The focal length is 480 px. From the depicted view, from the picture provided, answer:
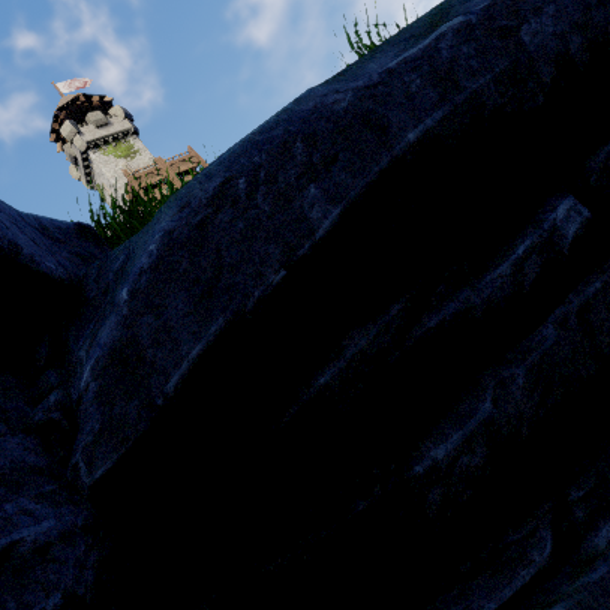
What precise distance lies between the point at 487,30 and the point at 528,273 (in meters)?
1.16

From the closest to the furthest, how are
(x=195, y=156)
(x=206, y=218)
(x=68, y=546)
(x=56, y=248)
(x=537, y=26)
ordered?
(x=68, y=546) < (x=206, y=218) < (x=537, y=26) < (x=56, y=248) < (x=195, y=156)

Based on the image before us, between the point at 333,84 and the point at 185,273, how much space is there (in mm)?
1191

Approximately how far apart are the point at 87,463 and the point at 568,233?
235cm

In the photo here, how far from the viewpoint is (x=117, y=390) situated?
78.9 inches

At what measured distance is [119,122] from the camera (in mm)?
44311

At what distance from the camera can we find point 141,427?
1.94 m

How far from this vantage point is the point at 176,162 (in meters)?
39.7

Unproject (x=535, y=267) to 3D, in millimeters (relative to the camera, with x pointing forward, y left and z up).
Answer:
(2277, -1049, 188)

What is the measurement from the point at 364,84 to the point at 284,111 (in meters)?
0.40

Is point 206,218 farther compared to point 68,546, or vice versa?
point 206,218

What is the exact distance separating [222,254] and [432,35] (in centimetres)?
149

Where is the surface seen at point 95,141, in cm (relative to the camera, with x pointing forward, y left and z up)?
(4248, 1981, 1549)

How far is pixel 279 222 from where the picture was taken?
1989mm

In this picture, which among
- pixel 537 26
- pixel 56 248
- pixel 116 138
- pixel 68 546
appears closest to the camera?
pixel 68 546

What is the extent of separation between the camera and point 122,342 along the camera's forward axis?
2.07m

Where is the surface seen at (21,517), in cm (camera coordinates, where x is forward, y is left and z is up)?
(162, 95, -70)

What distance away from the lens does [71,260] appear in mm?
2964

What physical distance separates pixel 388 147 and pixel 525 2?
1159mm

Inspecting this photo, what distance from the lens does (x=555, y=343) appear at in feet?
8.59

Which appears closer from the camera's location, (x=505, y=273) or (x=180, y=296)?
(x=180, y=296)

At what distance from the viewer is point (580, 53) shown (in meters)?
2.20
